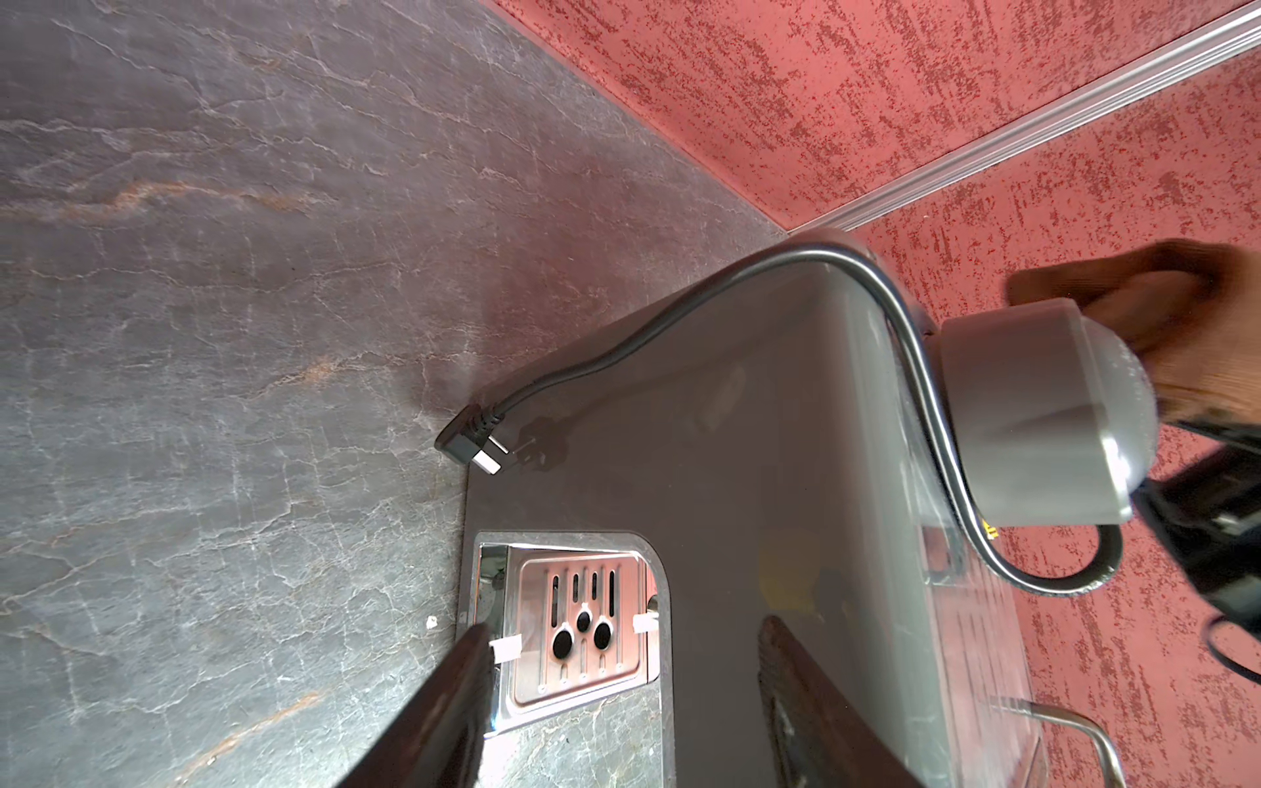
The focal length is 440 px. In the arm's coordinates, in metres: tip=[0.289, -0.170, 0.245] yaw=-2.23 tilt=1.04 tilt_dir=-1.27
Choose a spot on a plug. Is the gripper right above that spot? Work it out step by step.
Plug: pixel (470, 447)
Where the gripper would land: (343, 582)
Offset right in the picture ≈ 0.034 m
Offset up in the picture ≈ 0.068 m
Picture right, in the arm's axes = (cos(yaw), sin(yaw)) = (cos(-2.23), sin(-2.23)) = (-0.612, -0.790)
Picture up, in the arm's axes = (-sin(yaw), cos(yaw)) = (0.790, -0.612)
Move = offset right × picture right + offset up × picture up = 0.034 × (-0.612, -0.790) + 0.068 × (0.790, -0.612) = (0.033, -0.068) m
New position = tip + move = (0.289, -0.170) + (0.033, -0.068) = (0.322, -0.238) m
Distance to move = √(0.033² + (-0.068)²) = 0.076 m
Lined up (within 0.02 m)? 0.076 ≥ 0.02, so no
